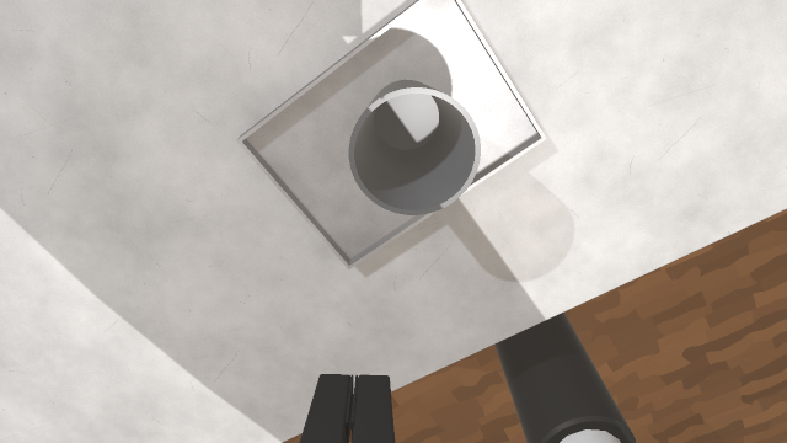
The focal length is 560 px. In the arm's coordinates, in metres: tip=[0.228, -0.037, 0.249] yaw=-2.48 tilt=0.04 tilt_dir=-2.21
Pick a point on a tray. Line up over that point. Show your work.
Tray: pixel (344, 89)
Going straight down, the gripper lands at: (363, 190)
Error right in the picture ≈ -0.013 m
Error up in the picture ≈ 0.038 m
Picture right, in the arm's axes = (cos(yaw), sin(yaw)) = (cos(-2.48), sin(-2.48)) = (-0.789, -0.614)
Picture up, in the arm's axes = (-sin(yaw), cos(yaw)) = (0.614, -0.789)
Move = error right × picture right + error up × picture up = -0.013 × (-0.789, -0.614) + 0.038 × (0.614, -0.789) = (0.034, -0.022) m
New position = tip + move = (0.228, -0.037) + (0.034, -0.022) = (0.262, -0.059) m
Length of the move = √(0.034² + (-0.022)²) = 0.040 m
Lined up before moving (within 0.02 m)? 0.040 ≥ 0.02, so no
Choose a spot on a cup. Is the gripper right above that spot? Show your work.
Cup: pixel (413, 149)
Going straight down, the gripper lands at: (363, 190)
Error right in the picture ≈ 0.033 m
Error up in the picture ≈ 0.000 m
Picture right, in the arm's axes = (cos(yaw), sin(yaw)) = (cos(-2.48), sin(-2.48)) = (-0.789, -0.614)
Picture up, in the arm's axes = (-sin(yaw), cos(yaw)) = (0.614, -0.789)
Move = error right × picture right + error up × picture up = 0.033 × (-0.789, -0.614) + 0.000 × (0.614, -0.789) = (-0.026, -0.020) m
New position = tip + move = (0.228, -0.037) + (-0.026, -0.020) = (0.202, -0.057) m
Length of the move = √((-0.026)² + (-0.020)²) = 0.033 m
Lined up (within 0.02 m)? 0.033 ≥ 0.02, so no
